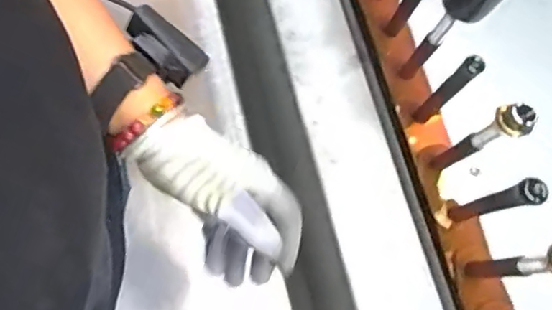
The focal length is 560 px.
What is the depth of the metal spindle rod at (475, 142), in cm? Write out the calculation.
Edge pixels: (427, 163), (536, 116)
Actual span ≈ 10.8 cm
Apparent span = √((536 − 427)² + (163 − 116)²) = 119 px
Depth = focal length × actual span ÷ apparent span = 560 × 10.8 ÷ 119 = 50.8 cm
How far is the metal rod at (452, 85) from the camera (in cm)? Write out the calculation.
Edge pixels: (415, 123), (481, 57)
Actual span ≈ 9.1 cm
Apparent span = √((481 − 415)² + (123 − 57)²) = 93 px
Depth = focal length × actual span ÷ apparent span = 560 × 9.1 ÷ 93 = 54.8 cm
